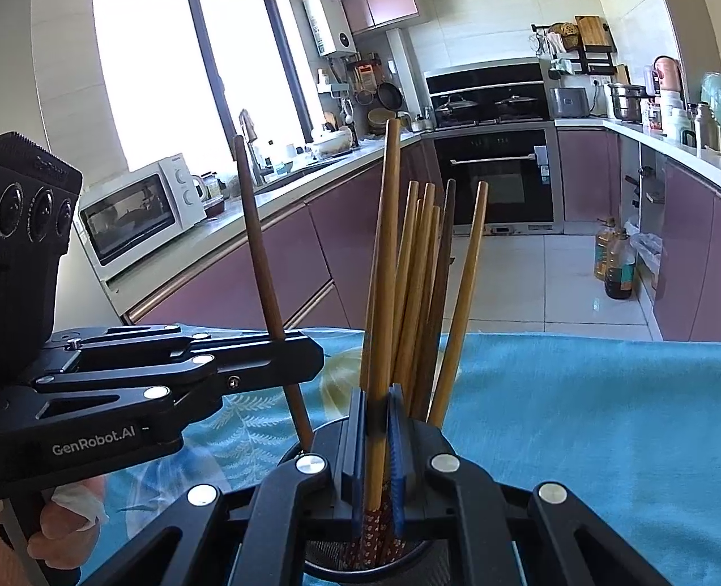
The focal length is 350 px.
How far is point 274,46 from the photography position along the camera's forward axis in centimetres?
191.4

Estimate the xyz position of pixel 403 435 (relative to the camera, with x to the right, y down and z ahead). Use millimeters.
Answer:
(12, 39, 89)

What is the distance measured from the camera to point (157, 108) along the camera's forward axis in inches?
48.85

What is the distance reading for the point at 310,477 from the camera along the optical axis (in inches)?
2.73

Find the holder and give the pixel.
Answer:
(379, 583)

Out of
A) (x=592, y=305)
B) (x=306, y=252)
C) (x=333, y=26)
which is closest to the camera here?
(x=306, y=252)

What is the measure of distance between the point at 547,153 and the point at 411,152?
2.906 feet

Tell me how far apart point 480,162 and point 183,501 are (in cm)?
236.6

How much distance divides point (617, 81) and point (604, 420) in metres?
2.720

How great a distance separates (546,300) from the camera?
4.998ft

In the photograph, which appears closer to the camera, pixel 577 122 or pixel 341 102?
pixel 577 122

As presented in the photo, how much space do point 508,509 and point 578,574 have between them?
26 mm

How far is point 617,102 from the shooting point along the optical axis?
130.1 cm

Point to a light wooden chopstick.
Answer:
(387, 260)

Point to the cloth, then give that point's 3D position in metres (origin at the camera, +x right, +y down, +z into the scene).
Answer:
[625,458], at (0.184, 0.112, 0.168)

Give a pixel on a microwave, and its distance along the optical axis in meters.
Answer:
[137,215], 0.803 meters

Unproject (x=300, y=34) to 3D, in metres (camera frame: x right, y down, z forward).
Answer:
(-0.425, -1.788, 1.883)

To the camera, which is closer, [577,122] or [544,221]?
[577,122]

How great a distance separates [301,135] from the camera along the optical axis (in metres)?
2.249

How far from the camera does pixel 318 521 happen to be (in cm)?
6.0

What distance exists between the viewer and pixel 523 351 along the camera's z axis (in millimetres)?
284
